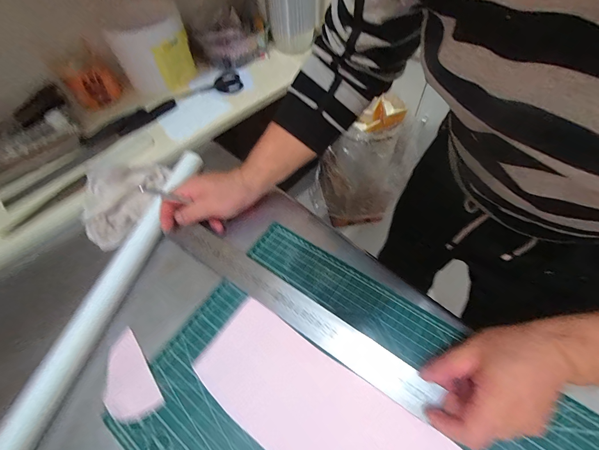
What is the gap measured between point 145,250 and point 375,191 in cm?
87.4

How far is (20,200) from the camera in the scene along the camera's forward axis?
0.448m

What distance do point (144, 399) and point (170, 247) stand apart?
0.187 metres

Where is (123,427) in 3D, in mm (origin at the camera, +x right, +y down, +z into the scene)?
(-182, 209, 298)

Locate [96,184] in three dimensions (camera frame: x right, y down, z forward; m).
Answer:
(-0.304, -0.060, 0.430)

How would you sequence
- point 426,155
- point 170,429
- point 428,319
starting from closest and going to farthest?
point 170,429, point 428,319, point 426,155

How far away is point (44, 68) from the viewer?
507mm

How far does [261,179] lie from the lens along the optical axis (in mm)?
390

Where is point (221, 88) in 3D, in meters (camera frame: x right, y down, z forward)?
(-0.162, -0.283, 0.597)

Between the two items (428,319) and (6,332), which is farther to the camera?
(6,332)

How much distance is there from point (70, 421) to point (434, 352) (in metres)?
0.397

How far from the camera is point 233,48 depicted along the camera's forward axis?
64.2cm

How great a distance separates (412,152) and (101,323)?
101.4 centimetres

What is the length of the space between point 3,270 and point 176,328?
277 mm

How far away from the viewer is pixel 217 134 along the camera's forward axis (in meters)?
0.545

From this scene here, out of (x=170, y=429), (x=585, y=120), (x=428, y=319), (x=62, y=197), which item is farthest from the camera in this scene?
(x=62, y=197)

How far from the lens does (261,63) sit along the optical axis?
65.0 centimetres

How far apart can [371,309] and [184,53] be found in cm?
59.3

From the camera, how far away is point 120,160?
19.51 inches

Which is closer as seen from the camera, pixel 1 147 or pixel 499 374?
pixel 499 374

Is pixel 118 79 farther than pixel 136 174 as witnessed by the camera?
Yes

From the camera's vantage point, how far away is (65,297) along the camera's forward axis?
0.454 metres

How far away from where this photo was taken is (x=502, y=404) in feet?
0.776
